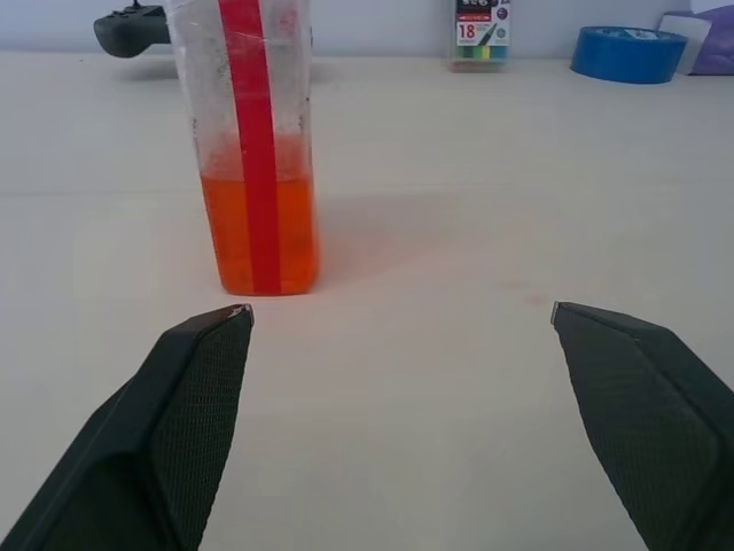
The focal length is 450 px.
**Question:** Between the spot at (268, 158) and the spot at (685, 75), how much farther out is the latter?
A. 0.41 meters
B. 0.58 meters
**Answer:** A

**Question:** What is the distance between the camera and the spot at (377, 260)?
A. 0.48 meters
B. 0.33 meters
C. 0.22 meters
D. 0.15 meters
**Answer:** C

**Question:** Where along the depth axis is the spot at (201, 162), counting from the camera?
A. 0.08 meters
B. 0.76 meters
C. 0.17 meters
D. 0.36 meters
**Answer:** C

